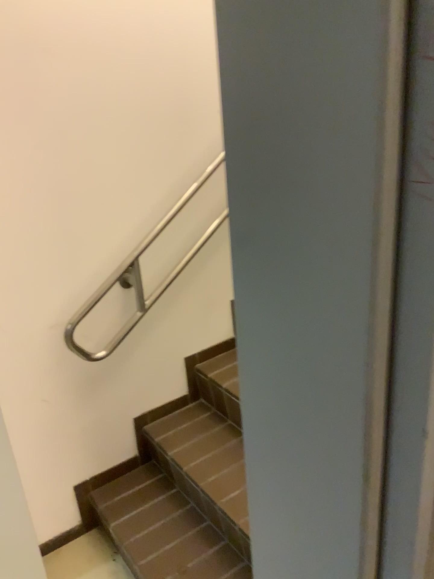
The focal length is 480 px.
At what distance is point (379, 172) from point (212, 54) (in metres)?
1.58

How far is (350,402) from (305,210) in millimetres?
184

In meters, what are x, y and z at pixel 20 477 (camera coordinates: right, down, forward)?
(-0.70, 0.69, 1.73)

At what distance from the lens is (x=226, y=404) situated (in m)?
1.97

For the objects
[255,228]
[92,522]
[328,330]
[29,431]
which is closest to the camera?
[328,330]

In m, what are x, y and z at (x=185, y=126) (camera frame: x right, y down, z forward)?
(-0.11, -0.58, 1.81)

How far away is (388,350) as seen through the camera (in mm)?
422

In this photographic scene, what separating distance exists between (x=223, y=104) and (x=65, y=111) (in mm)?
1184

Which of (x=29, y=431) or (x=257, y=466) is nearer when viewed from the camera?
(x=257, y=466)

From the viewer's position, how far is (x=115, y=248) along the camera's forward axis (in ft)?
5.78

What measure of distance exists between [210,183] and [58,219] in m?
0.63

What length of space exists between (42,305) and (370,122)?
1.48 m

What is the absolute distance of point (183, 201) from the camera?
1.88 m

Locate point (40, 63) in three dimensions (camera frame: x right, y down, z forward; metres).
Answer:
(-0.53, -0.66, 1.45)

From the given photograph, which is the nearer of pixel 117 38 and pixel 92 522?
pixel 117 38

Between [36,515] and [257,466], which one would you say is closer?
[257,466]

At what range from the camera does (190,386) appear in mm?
2133

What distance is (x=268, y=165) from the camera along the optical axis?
458 mm

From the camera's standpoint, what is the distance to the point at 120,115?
1644 mm

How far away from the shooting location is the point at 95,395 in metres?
1.86

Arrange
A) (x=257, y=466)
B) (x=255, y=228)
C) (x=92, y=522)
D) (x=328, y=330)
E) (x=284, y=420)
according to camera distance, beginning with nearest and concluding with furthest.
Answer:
(x=328, y=330) → (x=255, y=228) → (x=284, y=420) → (x=257, y=466) → (x=92, y=522)

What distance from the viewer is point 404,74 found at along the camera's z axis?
35cm

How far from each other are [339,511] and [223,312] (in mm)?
1636
